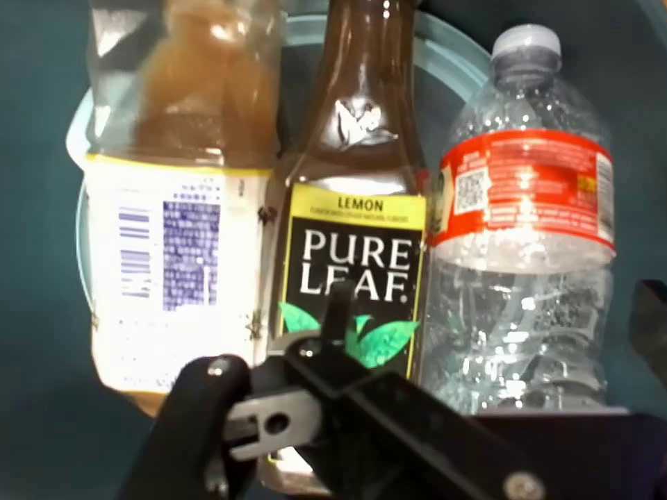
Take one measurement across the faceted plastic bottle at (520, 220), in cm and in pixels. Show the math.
Actual span ≈ 6.2 cm
Opposite edges: (434, 215), (612, 226)
Span in the image = √((612 − 434)² + (226 − 215)²) = 178 px
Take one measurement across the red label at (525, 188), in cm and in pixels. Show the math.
Actual span ≈ 6.2 cm
Opposite edges: (437, 186), (612, 190)
Span in the image = √((612 − 437)² + (190 − 186)²) = 175 px
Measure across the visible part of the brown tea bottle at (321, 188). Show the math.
Actual span ≈ 5.5 cm
Opposite edges: (268, 188), (417, 188)
Span in the image = 417 − 268 = 149 px
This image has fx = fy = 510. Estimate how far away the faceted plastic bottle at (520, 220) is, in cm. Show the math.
Depth = focal length × actual span / span in the image = 510 × 6.2 / 178 = 17.8 cm
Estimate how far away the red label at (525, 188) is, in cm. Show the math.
Depth = focal length × actual span / span in the image = 510 × 6.2 / 175 = 18.1 cm
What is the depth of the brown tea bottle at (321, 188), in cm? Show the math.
Depth = focal length × actual span / span in the image = 510 × 5.5 / 149 = 18.8 cm
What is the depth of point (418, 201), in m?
0.187
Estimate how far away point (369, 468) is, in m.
0.099
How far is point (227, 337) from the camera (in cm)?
18.9
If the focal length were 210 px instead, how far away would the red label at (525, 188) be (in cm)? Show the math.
Depth = focal length × actual span / span in the image = 210 × 6.2 / 175 = 7.4 cm
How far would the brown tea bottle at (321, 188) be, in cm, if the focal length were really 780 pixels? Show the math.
Depth = focal length × actual span / span in the image = 780 × 5.5 / 149 = 28.8 cm
